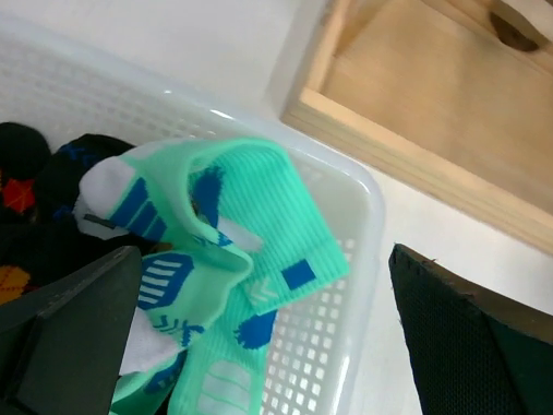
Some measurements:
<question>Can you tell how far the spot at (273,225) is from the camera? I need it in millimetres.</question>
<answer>307 millimeters</answer>
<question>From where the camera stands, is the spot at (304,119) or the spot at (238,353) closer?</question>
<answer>The spot at (238,353)</answer>
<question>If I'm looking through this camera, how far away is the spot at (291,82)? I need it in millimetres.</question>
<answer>428 millimeters</answer>
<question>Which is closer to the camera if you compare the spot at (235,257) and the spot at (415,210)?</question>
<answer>The spot at (235,257)</answer>
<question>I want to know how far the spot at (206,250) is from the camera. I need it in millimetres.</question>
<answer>276 millimeters</answer>
